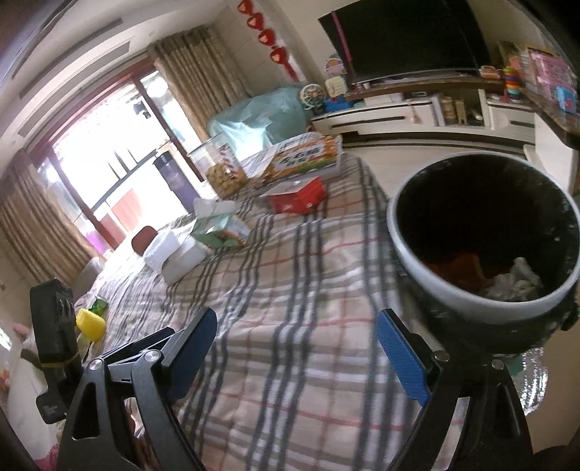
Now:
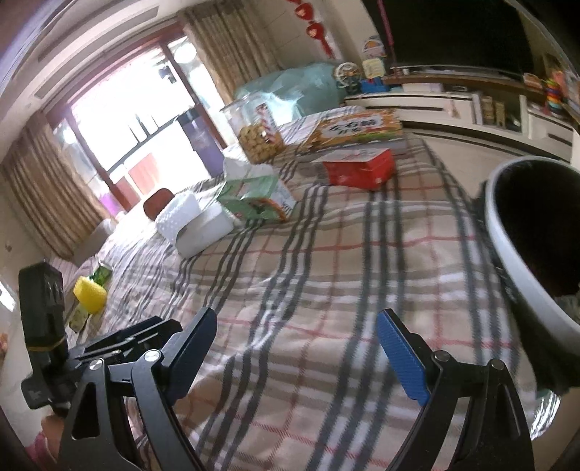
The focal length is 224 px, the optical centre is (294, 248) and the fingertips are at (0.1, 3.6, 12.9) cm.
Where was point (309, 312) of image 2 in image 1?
[256, 310]
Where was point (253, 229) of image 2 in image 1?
[220, 255]
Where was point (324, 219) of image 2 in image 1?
[269, 241]
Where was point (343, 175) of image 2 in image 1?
[285, 204]
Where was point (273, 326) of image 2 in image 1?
[231, 322]
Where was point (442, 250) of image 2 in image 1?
[348, 253]
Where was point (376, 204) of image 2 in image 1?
[305, 224]
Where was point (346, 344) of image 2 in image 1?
[276, 327]
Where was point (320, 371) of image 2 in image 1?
[259, 348]
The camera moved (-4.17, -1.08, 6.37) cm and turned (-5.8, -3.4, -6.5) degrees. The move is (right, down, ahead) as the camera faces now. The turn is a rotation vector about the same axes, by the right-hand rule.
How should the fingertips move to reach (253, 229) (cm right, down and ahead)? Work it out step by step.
Same point in image 1: (220, 255)
Lens distortion: too large to triangulate
Depth by eye ≈ 26.8 cm
Right of the camera ≈ -5.0 cm
Down from the camera ≈ -2.4 cm
Offset = (right, down, depth) - fingertips = (-5.0, -2.4, 26.8) - (0.1, 3.6, 12.9) = (-5.1, -6.0, 13.9) cm
Would closing now pinch that exact spot? no
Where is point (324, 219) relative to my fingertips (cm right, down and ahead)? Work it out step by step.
Same point in image 1: (269, 241)
Lens distortion: small
Corrected for the turn = (269, 241) rotated by (5.8, 3.4, 6.5) degrees = (284, 216)
Disparity in x = 284 - 324 = -40 px
Pixels from centre = 284 - 294 = -10 px
Depth = (focal length * move right - pixels from centre * move ahead) / disparity = (224 * (-4.17) - (-10) * 6.37) / (-40) = (-934.08 - (-63.7)) / (-40) = -870.38 / (-40) = 21.8 cm
Right of the camera ≈ 3.0 cm
Down from the camera ≈ -3.0 cm
Offset = (right, down, depth) - fingertips = (3.0, -3.0, 21.8) - (0.1, 3.6, 12.9) = (2.9, -6.6, 8.9) cm
Would closing now pinch that exact spot? no
